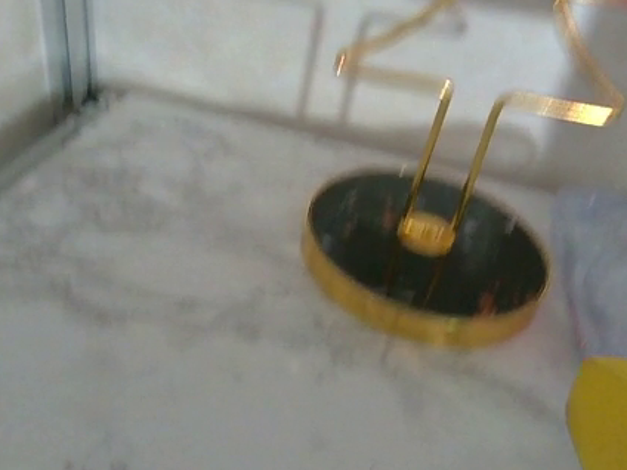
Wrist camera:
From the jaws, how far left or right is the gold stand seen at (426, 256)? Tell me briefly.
Maybe 8.8 cm right.

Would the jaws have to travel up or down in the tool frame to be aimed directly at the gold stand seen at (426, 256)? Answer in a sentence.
You'd move down.

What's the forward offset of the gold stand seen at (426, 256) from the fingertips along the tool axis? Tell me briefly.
Roughly 22.3 cm ahead of the tips.

